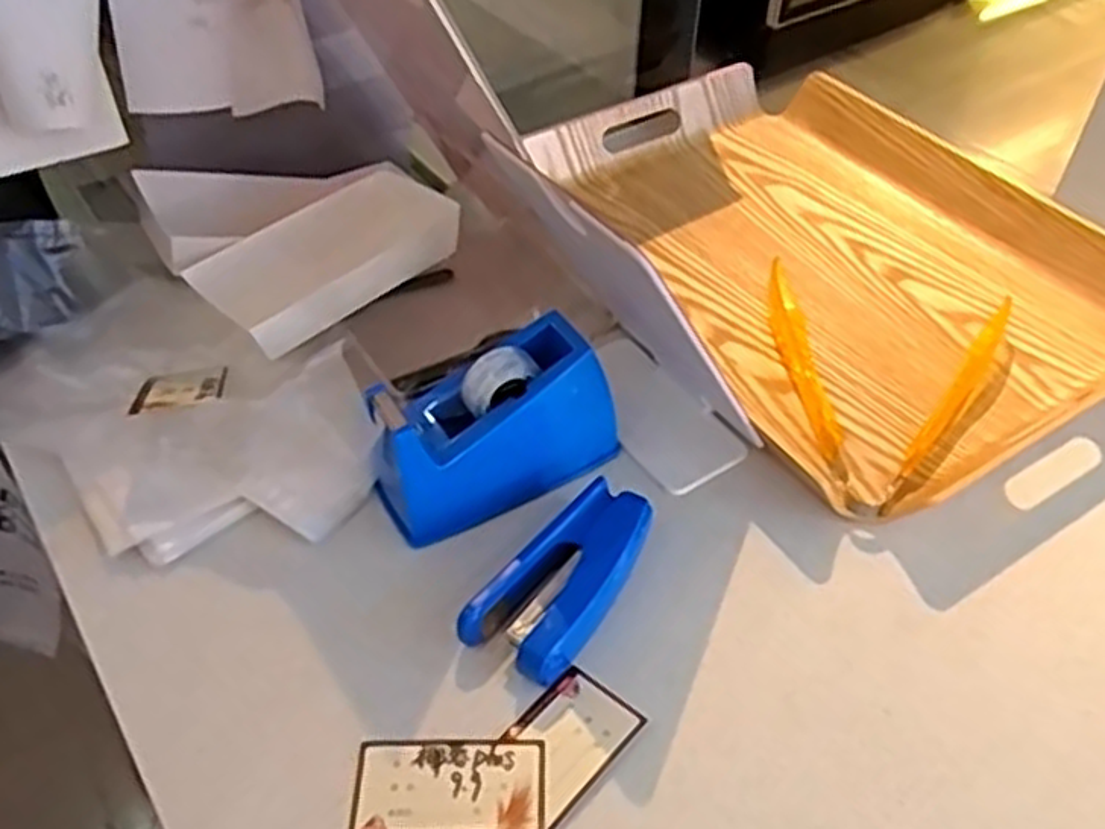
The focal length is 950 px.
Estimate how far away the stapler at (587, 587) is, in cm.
50.7
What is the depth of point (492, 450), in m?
0.514
